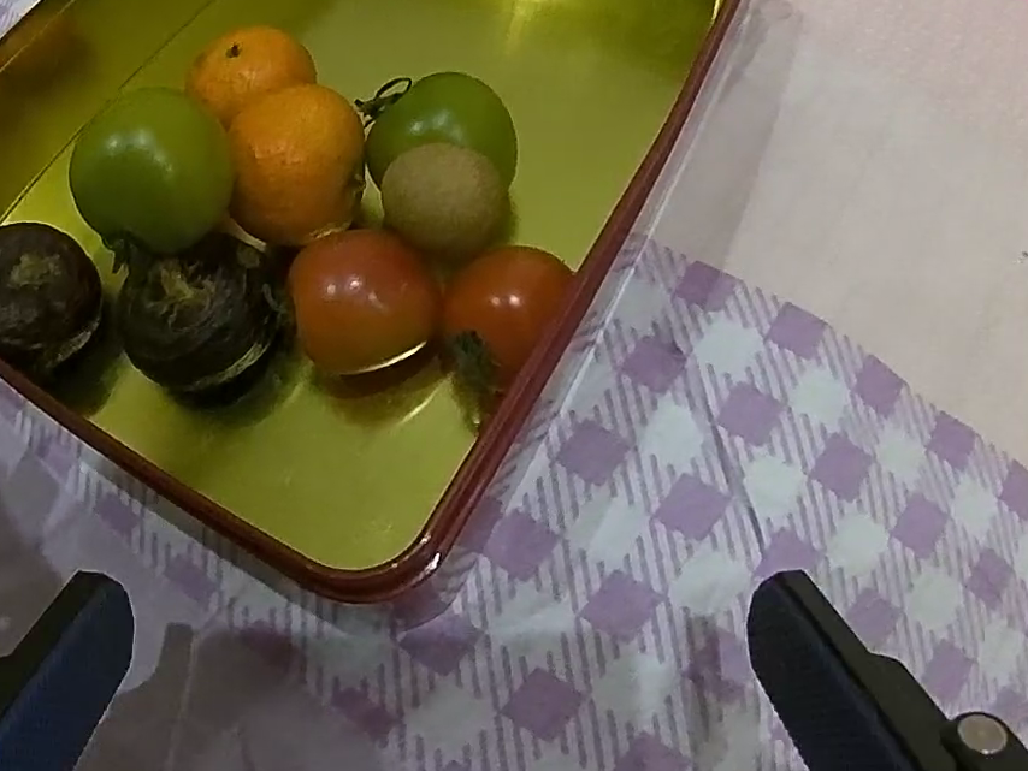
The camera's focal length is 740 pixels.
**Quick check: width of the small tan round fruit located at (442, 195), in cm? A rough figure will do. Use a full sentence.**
The estimated width of the small tan round fruit located at (442, 195) is 3 cm.

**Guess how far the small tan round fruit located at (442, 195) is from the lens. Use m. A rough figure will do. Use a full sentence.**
The estimated depth of the small tan round fruit located at (442, 195) from the camera is 0.15 m.

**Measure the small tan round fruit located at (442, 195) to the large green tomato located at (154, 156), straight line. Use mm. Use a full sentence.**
From the small tan round fruit located at (442, 195) to the large green tomato located at (154, 156) it is 58 mm.

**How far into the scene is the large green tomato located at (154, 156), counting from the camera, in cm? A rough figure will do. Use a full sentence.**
In this image, the depth of the large green tomato located at (154, 156) is roughly 13 cm.

